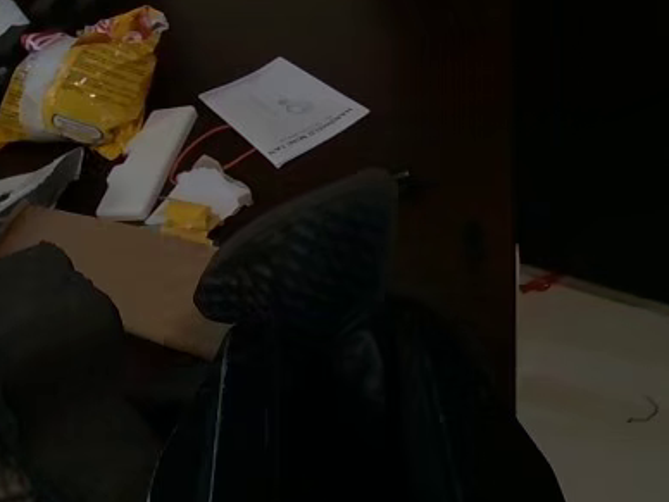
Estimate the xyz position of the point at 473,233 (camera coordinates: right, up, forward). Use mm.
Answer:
(50, 7, 259)

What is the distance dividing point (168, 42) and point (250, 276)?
0.39 metres

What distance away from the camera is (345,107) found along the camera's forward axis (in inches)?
13.38

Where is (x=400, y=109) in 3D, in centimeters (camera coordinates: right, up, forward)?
(3.1, 6.7, 32.8)

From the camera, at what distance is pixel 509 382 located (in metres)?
0.21

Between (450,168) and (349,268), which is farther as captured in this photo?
(450,168)

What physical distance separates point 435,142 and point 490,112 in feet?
0.09

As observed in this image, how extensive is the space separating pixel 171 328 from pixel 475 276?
107mm

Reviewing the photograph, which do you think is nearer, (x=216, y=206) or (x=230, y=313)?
(x=230, y=313)

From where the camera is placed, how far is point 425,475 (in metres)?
0.08

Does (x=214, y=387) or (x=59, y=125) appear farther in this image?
(x=59, y=125)

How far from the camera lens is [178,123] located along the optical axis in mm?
356

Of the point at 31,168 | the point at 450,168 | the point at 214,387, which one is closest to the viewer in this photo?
the point at 214,387

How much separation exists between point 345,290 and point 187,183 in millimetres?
233

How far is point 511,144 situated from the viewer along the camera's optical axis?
0.29m

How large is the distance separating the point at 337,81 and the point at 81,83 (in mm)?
132

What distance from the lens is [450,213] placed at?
27.0 centimetres

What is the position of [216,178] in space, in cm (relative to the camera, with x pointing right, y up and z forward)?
(-5.4, 3.3, 31.1)

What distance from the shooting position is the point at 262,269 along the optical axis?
9.3 centimetres

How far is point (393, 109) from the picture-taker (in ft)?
1.08

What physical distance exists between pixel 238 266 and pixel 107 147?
0.949ft

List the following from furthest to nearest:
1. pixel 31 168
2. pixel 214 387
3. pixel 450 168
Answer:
pixel 31 168
pixel 450 168
pixel 214 387

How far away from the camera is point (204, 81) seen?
1.285 feet
